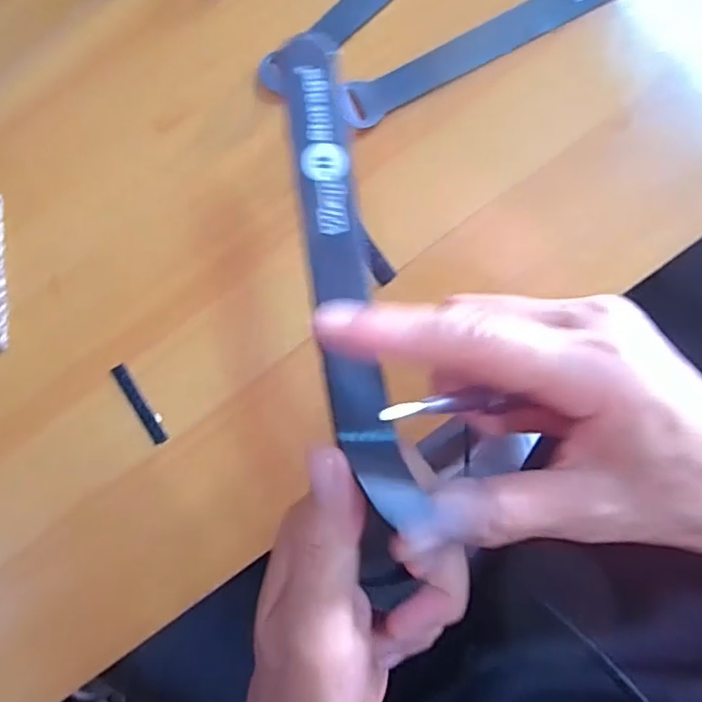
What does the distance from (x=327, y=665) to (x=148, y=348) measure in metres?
0.186

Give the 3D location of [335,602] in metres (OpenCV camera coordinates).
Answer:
(-0.005, 0.075, 0.193)

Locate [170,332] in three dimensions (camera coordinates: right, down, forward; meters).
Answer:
(-0.097, -0.011, 0.315)

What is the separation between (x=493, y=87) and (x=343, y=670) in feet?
0.835

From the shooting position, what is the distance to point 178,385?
316 mm

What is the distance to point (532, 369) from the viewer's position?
0.171m

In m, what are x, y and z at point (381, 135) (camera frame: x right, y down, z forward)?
(0.016, -0.110, 0.285)

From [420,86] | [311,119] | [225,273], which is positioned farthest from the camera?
[225,273]

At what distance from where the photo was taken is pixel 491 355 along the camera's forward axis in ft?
0.565

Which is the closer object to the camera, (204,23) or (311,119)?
(311,119)

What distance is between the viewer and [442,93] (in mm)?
283

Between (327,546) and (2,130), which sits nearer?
(327,546)

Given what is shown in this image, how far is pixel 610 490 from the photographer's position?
181mm

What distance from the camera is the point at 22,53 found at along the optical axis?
0.996 ft

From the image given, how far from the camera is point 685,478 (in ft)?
0.587

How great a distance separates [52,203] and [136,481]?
157 millimetres

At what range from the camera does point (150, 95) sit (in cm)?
29.9

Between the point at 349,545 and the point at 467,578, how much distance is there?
5.6cm

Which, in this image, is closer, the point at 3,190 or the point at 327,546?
the point at 327,546

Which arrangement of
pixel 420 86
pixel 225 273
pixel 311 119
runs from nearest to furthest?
pixel 311 119
pixel 420 86
pixel 225 273

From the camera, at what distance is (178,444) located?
12.54 inches

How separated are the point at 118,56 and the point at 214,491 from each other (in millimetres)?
238

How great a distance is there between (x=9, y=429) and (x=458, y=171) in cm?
27.8
